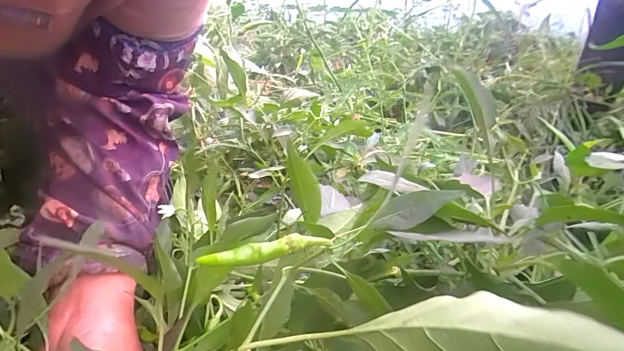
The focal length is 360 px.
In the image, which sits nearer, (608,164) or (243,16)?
(608,164)

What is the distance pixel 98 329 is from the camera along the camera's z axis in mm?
232

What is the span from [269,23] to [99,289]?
525mm

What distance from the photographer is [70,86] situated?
11.43 inches

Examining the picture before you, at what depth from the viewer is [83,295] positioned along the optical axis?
0.248 m

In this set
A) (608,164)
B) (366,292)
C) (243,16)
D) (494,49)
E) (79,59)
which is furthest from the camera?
(494,49)

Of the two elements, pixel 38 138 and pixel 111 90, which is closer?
pixel 111 90

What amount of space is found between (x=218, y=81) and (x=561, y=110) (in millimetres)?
729

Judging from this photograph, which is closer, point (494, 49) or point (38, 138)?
point (38, 138)

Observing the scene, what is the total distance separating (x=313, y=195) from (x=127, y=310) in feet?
0.515

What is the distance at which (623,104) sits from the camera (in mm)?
641

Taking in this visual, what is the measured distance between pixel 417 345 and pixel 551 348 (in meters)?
0.040

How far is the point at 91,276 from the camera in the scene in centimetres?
25.5

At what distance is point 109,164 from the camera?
0.286 m

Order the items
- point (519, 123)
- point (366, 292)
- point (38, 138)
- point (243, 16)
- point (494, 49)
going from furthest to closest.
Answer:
point (494, 49) → point (519, 123) → point (243, 16) → point (38, 138) → point (366, 292)

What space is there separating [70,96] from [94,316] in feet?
0.573

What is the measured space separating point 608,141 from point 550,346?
2.360 feet

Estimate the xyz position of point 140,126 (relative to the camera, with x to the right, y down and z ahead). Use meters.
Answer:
(-0.146, -0.041, 0.307)

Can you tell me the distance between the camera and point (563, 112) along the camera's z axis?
0.772 m

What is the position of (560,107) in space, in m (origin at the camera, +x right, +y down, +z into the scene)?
(0.550, -0.151, 0.792)

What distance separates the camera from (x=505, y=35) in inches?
40.05

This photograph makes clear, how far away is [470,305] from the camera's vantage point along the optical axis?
11.6cm

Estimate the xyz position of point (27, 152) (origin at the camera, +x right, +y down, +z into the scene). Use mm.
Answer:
(-365, -30, 464)
